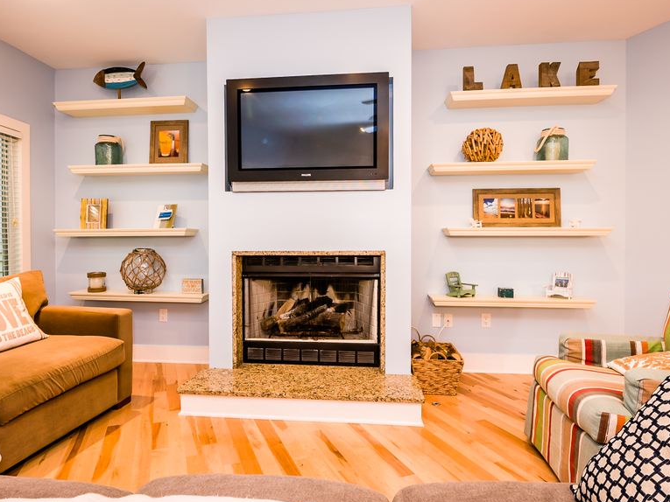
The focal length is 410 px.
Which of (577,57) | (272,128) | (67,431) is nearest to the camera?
(67,431)

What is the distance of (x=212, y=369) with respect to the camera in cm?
284

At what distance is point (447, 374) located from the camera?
116 inches

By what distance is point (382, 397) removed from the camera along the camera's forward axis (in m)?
2.45

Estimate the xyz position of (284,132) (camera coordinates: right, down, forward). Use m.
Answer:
(-0.36, -0.82, 2.85)

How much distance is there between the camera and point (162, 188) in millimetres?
3588

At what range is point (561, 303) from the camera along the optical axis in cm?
326

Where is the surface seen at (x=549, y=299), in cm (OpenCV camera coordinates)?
(163, 38, 332)

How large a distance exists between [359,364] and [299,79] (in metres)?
2.02

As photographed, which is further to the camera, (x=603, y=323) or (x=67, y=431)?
(x=603, y=323)

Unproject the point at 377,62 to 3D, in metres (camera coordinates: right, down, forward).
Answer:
(0.27, -1.27, 2.85)

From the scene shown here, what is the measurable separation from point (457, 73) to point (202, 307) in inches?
116

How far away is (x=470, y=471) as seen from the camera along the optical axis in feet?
6.49

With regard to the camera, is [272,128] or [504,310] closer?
[272,128]

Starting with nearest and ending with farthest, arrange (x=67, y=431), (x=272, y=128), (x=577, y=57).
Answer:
(x=67, y=431)
(x=272, y=128)
(x=577, y=57)

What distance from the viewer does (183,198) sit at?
359 cm

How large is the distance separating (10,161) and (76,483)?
3256 millimetres

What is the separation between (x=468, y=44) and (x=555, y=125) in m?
0.95

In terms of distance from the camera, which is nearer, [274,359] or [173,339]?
[274,359]

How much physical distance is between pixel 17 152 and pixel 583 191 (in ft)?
15.2

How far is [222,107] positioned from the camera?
9.55 ft

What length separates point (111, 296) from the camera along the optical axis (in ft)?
10.9

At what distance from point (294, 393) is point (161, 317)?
1.77m
